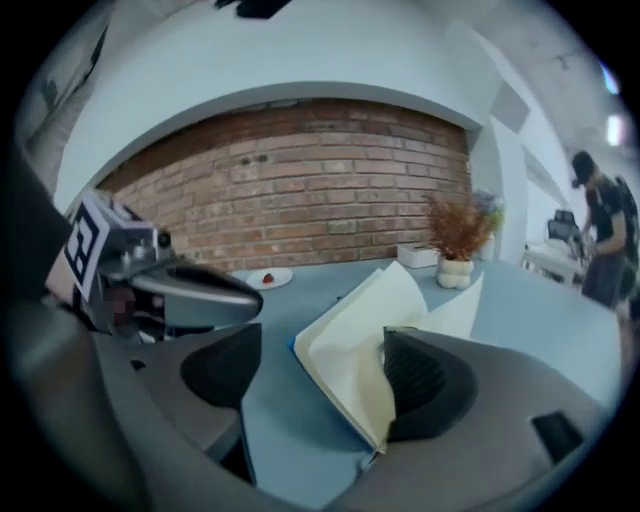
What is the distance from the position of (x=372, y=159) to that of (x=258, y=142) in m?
0.45

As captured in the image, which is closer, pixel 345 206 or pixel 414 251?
pixel 414 251

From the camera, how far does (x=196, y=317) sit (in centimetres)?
8.8

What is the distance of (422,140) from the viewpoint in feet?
1.68

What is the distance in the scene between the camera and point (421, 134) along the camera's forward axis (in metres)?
0.51

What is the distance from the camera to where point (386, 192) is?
562 millimetres

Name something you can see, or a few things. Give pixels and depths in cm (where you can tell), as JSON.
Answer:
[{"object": "notebook", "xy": [359, 350]}, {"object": "white box", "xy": [417, 257], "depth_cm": 48.2}]

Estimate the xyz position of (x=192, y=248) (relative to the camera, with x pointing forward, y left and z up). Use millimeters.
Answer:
(550, 568, 27)

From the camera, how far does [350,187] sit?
54.8 centimetres

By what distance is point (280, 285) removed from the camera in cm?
44.1

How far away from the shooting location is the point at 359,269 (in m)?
0.54

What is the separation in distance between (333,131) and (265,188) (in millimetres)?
346

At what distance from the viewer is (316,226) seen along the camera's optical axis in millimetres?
576

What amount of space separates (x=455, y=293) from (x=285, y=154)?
0.71 m

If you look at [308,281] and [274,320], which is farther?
[308,281]

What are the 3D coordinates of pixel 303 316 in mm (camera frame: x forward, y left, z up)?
(308, 37, -133)

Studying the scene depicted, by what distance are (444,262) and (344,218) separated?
0.38 meters

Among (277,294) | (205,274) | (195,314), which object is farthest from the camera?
(277,294)
